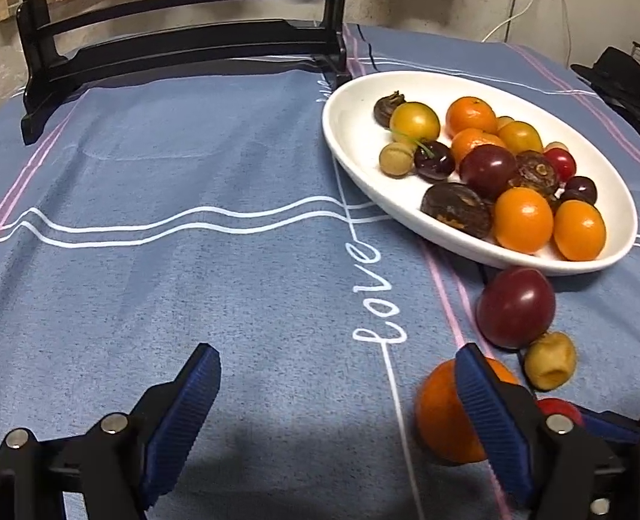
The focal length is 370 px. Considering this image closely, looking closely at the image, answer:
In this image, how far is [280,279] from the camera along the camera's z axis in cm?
18.6

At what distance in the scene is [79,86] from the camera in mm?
336

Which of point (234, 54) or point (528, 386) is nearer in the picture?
point (528, 386)

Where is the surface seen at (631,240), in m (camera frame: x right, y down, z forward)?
(0.202, -0.012, 0.176)

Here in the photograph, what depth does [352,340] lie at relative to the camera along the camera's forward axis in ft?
0.545

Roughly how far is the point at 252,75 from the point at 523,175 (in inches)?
11.61

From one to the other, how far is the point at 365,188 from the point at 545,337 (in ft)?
0.398

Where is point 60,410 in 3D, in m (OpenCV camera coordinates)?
(-0.119, 0.069, 0.127)

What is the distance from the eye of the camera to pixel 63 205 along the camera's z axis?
0.695 ft

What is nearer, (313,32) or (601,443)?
(601,443)

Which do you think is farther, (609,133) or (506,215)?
(609,133)

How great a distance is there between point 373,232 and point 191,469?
0.157 m

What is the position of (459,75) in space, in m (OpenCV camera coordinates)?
(0.182, -0.244, 0.419)

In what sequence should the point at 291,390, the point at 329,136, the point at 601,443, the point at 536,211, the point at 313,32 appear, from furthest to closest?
the point at 313,32 > the point at 329,136 > the point at 536,211 > the point at 291,390 > the point at 601,443

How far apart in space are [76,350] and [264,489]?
11.0 centimetres

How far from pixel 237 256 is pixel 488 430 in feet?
0.493

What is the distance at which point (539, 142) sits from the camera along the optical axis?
0.820 feet

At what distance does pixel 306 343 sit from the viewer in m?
0.164

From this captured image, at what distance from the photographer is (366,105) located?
0.944ft

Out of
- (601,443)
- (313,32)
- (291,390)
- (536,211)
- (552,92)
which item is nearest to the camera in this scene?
(601,443)

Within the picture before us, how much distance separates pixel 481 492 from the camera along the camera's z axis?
120mm

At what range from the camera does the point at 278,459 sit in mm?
129

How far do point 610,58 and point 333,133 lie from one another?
1198 mm
